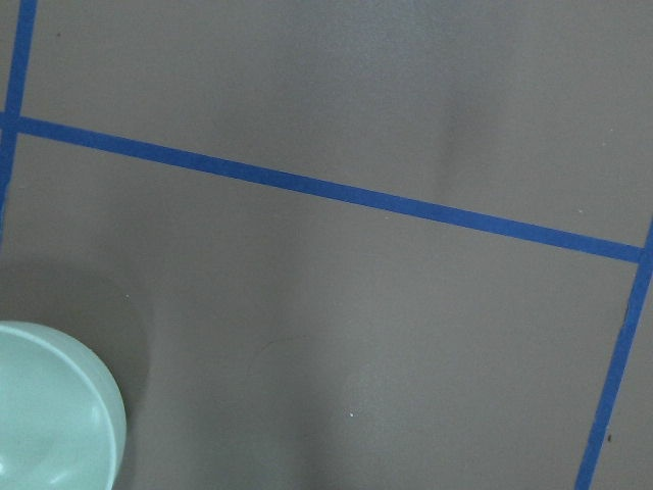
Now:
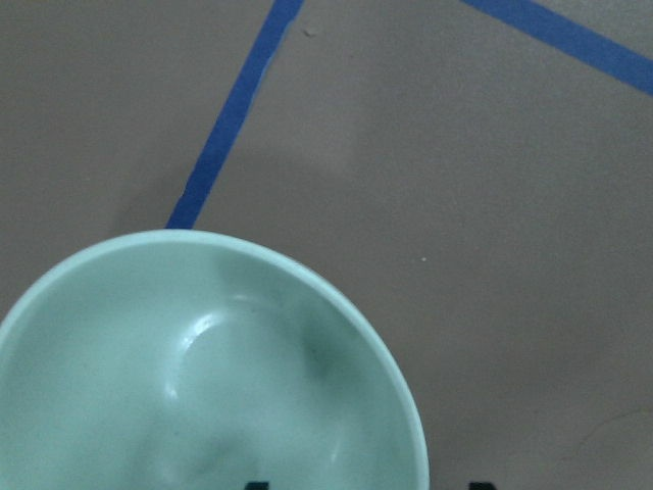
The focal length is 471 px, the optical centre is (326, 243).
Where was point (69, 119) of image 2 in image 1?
out of view
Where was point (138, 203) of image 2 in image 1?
out of view
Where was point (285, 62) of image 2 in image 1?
[10, 209]
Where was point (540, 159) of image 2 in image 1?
[162, 222]
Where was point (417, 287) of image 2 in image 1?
[125, 309]
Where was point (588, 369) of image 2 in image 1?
[229, 324]
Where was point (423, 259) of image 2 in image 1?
[123, 293]
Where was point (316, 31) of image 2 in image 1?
[21, 188]
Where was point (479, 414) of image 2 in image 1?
[184, 368]
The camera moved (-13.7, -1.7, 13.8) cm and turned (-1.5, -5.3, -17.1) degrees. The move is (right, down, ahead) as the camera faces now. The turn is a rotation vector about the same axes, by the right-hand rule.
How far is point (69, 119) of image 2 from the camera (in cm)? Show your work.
Same point in image 1: out of view, so can't triangulate
Depth by eye ~ 18.0 cm
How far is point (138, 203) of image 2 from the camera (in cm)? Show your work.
Same point in image 1: out of view, so can't triangulate
Depth by eye ~ 18.0 cm
